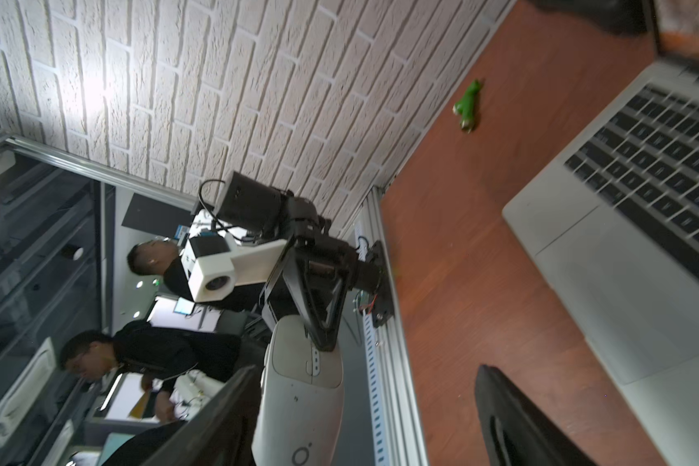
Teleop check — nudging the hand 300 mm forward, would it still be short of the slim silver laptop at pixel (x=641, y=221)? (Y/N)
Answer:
N
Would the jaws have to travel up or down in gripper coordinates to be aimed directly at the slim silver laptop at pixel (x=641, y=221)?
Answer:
down
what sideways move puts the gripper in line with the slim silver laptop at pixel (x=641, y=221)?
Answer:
right: 24.9 cm
